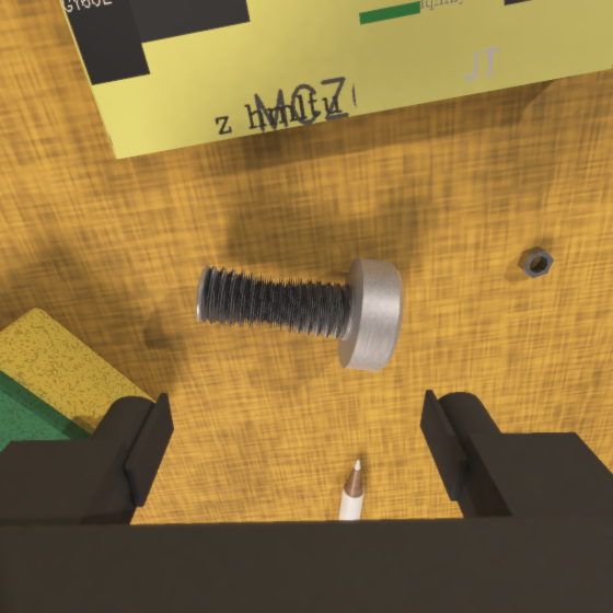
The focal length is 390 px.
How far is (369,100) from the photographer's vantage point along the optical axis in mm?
109

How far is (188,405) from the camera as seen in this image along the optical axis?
0.175 meters

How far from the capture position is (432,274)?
150 millimetres

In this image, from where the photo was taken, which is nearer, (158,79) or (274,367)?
(158,79)

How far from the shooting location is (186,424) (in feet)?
0.590

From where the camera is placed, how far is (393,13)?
0.100m

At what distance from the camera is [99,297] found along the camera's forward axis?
15.1 centimetres

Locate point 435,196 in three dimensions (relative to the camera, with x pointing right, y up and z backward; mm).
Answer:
(45, 39, -137)

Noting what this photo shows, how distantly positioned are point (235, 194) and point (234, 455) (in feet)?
0.406

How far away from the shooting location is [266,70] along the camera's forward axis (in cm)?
10.5

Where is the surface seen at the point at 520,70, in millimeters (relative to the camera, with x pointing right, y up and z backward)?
(58, 64, -106)

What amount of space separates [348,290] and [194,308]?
2.48 inches

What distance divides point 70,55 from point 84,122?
0.059 ft

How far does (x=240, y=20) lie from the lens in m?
0.100

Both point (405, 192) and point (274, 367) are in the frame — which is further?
point (274, 367)

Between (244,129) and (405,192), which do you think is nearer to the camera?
(244,129)

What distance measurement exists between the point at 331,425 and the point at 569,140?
0.144m

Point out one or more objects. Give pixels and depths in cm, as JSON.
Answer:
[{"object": "bolt", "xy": [325, 311], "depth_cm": 12.7}, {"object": "pen", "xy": [353, 495], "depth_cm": 18.9}, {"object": "sponge", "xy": [53, 382], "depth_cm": 13.6}, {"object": "nut", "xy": [540, 266], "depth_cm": 14.7}]
